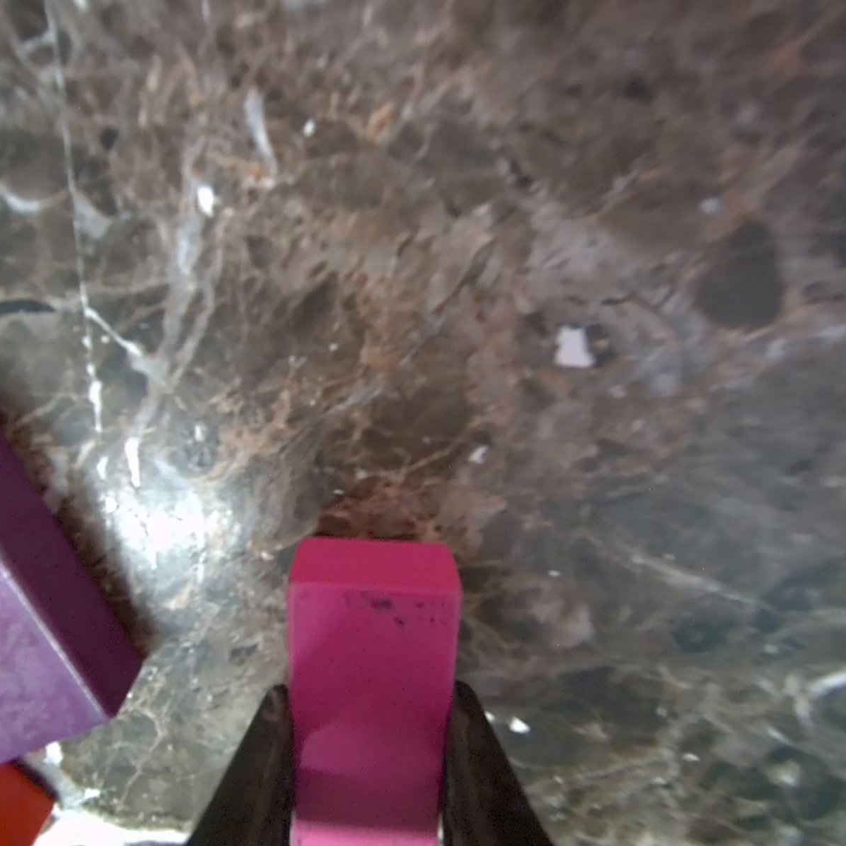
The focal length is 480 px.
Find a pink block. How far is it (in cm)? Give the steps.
Location: (375, 594)
Endpoints: (290, 691), (452, 691)
Apparent span = 452 - 290 = 162 px
Real span ~ 2.8 cm
Distance from the camera = focal length * real span / apparent span = 480 * 2.8 / 162 = 8.3 cm
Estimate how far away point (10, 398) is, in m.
0.087
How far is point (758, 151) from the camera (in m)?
0.076
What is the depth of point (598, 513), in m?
0.094
